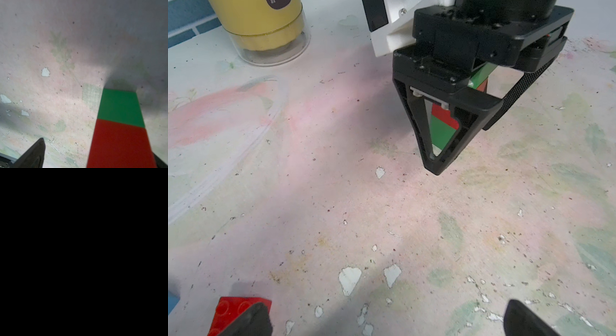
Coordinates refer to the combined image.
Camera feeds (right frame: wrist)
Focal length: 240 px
(1) How much further from the camera does the point at <477, 165> appear to be than the point at <444, 250>? A rough figure will do. Answer in a sentence.
Solution: The extra depth of the point at <477, 165> over the point at <444, 250> is 4 cm.
(2) How far away does the point at <435, 214> sit from the point where this was shot? A rough figure will do. Answer in a sentence.
Solution: From where the picture was taken, the point at <435, 214> is about 22 cm away.
(3) i need the depth for the point at <599, 151>
A rough figure will do. Answer in a sentence.
Solution: The distance from the camera to the point at <599, 151> is 26 cm.
(4) Report the depth value at the point at <214, 198>. A rough figure will do. Answer in a sentence.
Solution: In this image, the depth of the point at <214, 198> is roughly 24 cm.
(5) What is the distance between the camera and the point at <208, 267>? A rough figure will do. Answer in a sentence.
Solution: From the look of it, the point at <208, 267> is 20 cm from the camera.
(6) how far away is the point at <611, 194> from the camera in this shot
A rough figure will do. Answer in a sentence.
Solution: The distance from the camera to the point at <611, 194> is 23 cm.
(7) Taking depth into account, what's the distance between the point at <611, 194> and the point at <444, 250>? A rough figure will do. Answer in a sentence.
Solution: As the crow flies, the point at <611, 194> to the point at <444, 250> is 17 cm.
